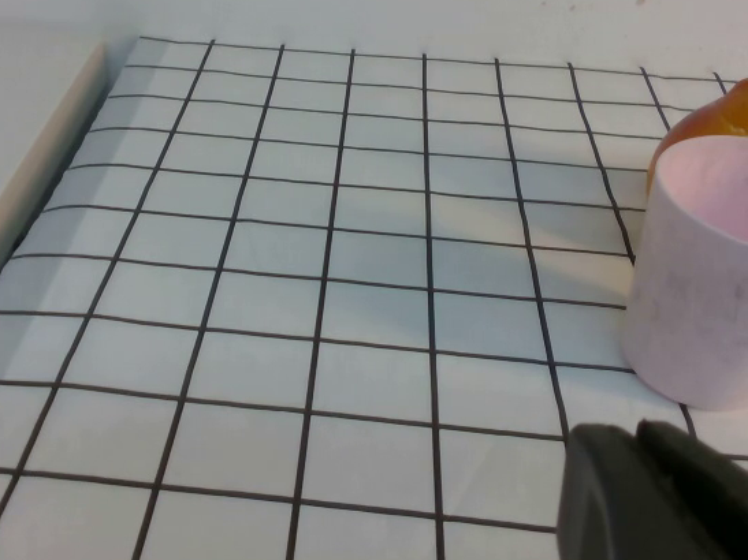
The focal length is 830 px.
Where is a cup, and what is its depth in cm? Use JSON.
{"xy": [691, 276], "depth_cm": 29.5}
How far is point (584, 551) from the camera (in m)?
0.105
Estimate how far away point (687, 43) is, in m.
0.540
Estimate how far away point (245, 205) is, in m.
0.416
